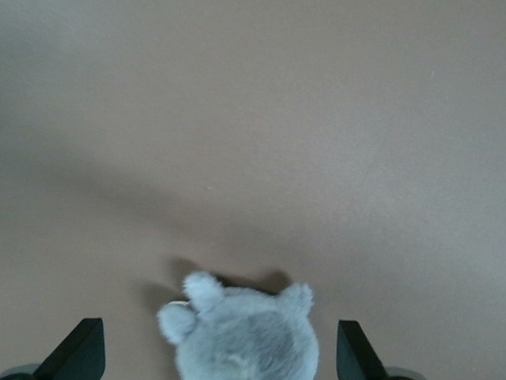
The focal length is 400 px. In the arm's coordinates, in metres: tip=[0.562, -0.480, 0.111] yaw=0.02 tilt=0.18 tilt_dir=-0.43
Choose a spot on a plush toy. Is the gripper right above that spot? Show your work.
Plush toy: at (242, 369)
Going straight down, the gripper lands at: (204, 255)
Error right in the picture ≈ 0.018 m
Error up in the picture ≈ -0.051 m
Picture right, in the arm's axes = (cos(yaw), sin(yaw)) = (cos(0.02), sin(0.02)) = (1.000, 0.020)
Picture up, in the arm's axes = (-sin(yaw), cos(yaw)) = (-0.020, 1.000)
Move = error right × picture right + error up × picture up = 0.018 × (1.000, 0.020) + (-0.051) × (-0.020, 1.000) = (0.019, -0.051) m
Target = tip + move = (0.562, -0.480) + (0.019, -0.051) = (0.581, -0.531) m
Distance to move = √(0.019² + (-0.051)²) = 0.054 m
Lined up (within 0.02 m)? 0.054 ≥ 0.02, so no
